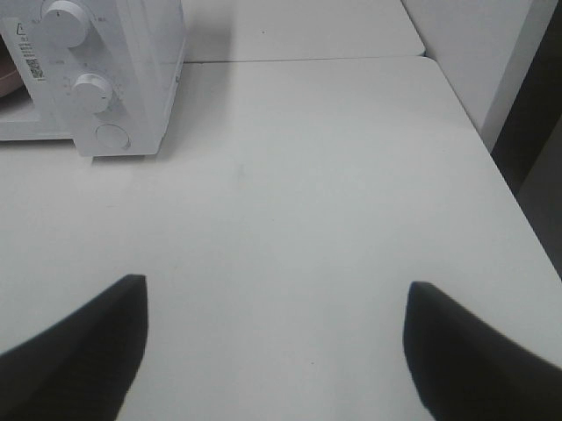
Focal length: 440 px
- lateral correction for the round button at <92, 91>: left
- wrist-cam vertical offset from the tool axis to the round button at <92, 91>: 1.0 cm up
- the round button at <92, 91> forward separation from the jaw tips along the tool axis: 35.4 cm
